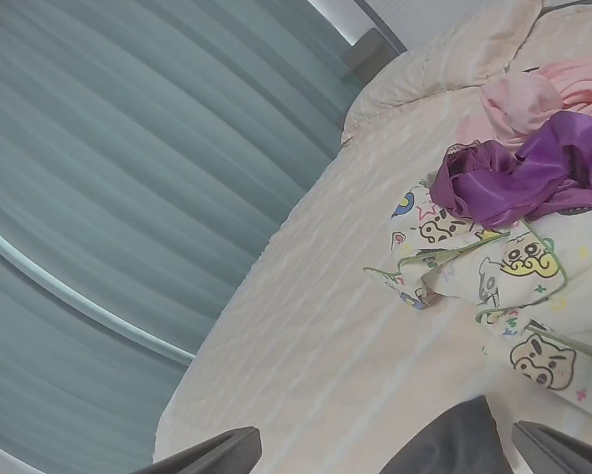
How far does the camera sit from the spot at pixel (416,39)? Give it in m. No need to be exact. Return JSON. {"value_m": 0.92}
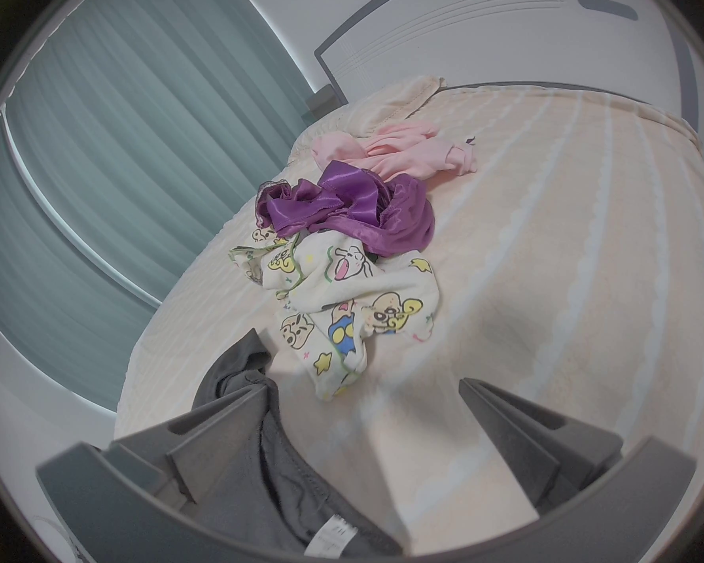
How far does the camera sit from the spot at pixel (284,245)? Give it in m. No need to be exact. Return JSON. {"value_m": 0.22}
